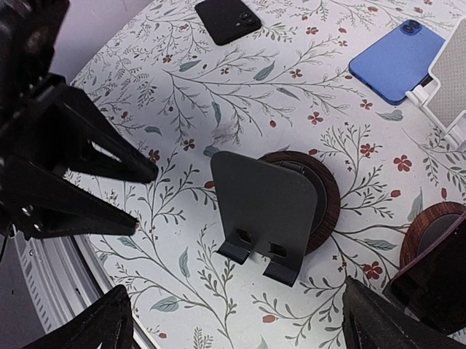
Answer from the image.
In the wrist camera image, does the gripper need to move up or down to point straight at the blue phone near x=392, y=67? up
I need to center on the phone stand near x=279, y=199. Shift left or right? right
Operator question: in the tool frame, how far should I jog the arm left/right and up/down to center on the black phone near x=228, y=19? 0.7 centimeters left, then 15.5 centimeters up
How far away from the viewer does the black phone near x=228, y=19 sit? 31.2 centimeters
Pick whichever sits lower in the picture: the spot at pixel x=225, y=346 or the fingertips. the spot at pixel x=225, y=346
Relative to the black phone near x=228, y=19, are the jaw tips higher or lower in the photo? lower
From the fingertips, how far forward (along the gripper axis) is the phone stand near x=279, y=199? 5.7 centimeters
